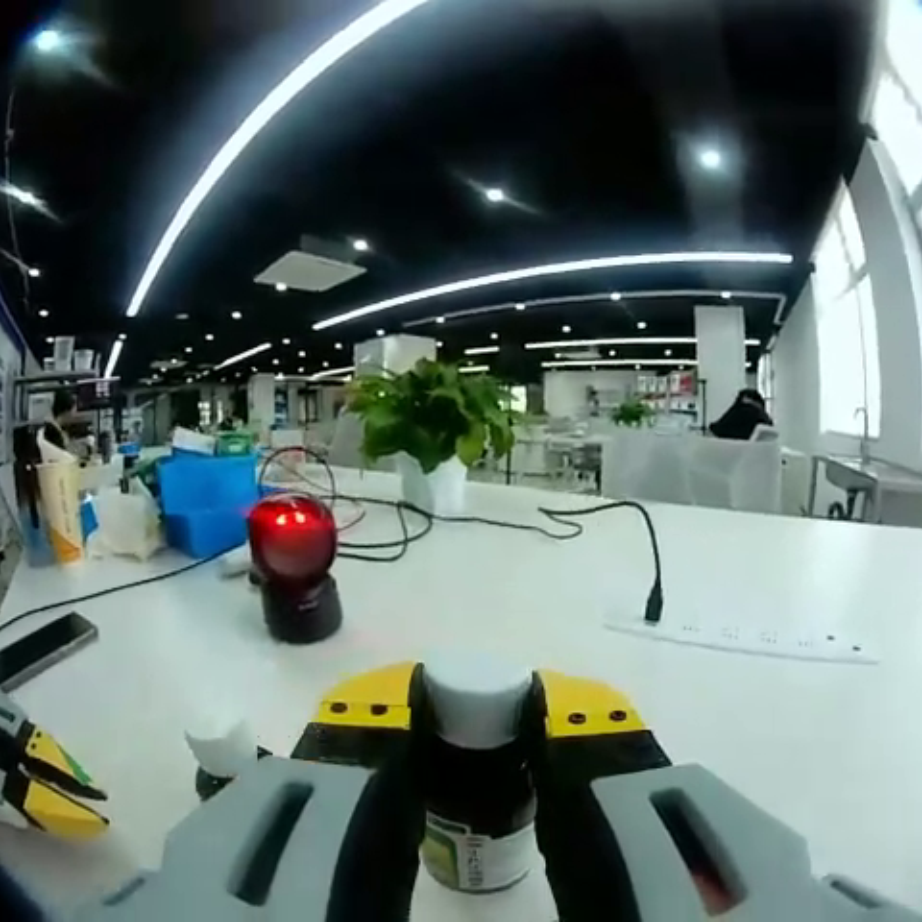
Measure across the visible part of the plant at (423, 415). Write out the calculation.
Physical span ≈ 28.1 cm
Opposite edges: (366, 427), (508, 400)
Apparent span = √((508 - 366)² + (427 - 400)²) = 145 px
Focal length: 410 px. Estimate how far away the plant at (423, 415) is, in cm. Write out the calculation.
Depth = focal length · physical span / apparent span = 410 · 28.1 / 145 = 79.5 cm
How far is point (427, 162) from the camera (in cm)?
228.3
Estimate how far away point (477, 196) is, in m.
2.76
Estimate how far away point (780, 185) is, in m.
1.89
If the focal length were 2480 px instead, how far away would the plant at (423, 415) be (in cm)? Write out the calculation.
Depth = focal length · physical span / apparent span = 2480 · 28.1 / 145 = 480.6 cm
